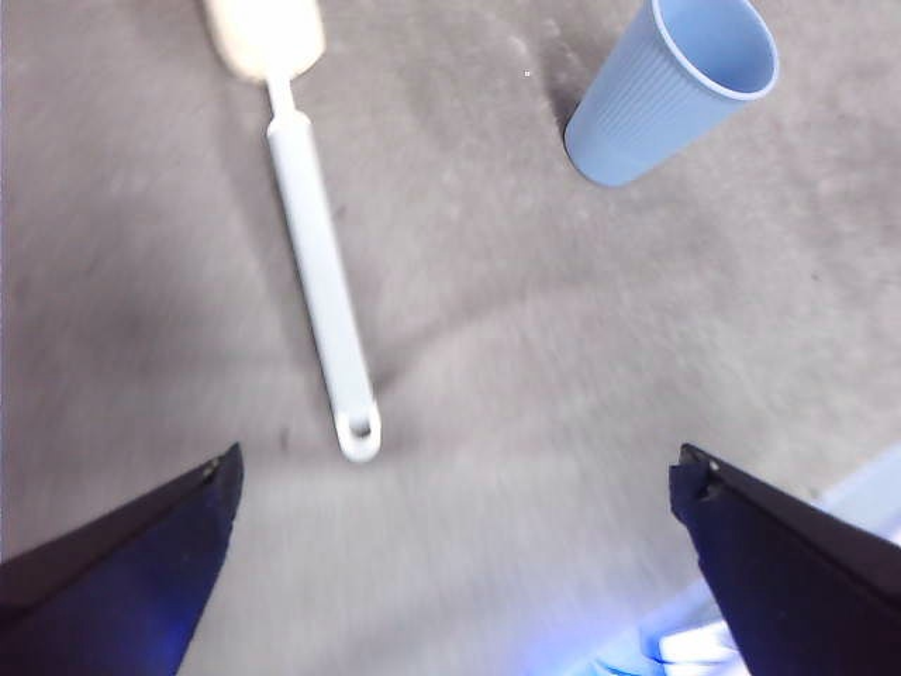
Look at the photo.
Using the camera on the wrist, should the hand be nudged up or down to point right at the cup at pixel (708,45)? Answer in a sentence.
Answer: The gripper should go up.
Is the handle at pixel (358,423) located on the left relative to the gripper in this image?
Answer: Yep.
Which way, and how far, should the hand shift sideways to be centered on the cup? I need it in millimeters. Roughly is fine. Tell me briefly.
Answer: Roughly 142 mm right for the cup.
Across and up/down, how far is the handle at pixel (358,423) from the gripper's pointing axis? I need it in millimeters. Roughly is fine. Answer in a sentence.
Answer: You'd move 48 mm left and 71 mm down.
